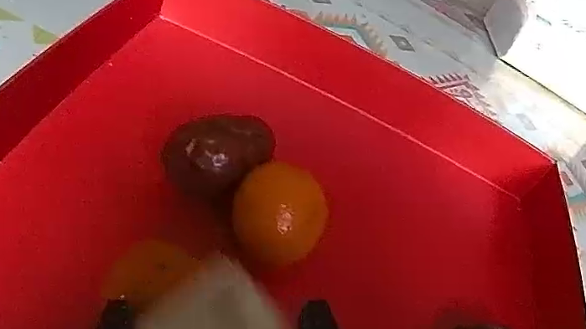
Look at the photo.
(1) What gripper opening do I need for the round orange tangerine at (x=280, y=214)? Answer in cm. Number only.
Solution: 3.2
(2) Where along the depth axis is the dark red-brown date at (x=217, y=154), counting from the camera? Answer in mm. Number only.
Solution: 170
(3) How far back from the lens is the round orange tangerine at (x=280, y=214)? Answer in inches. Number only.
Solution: 6.3
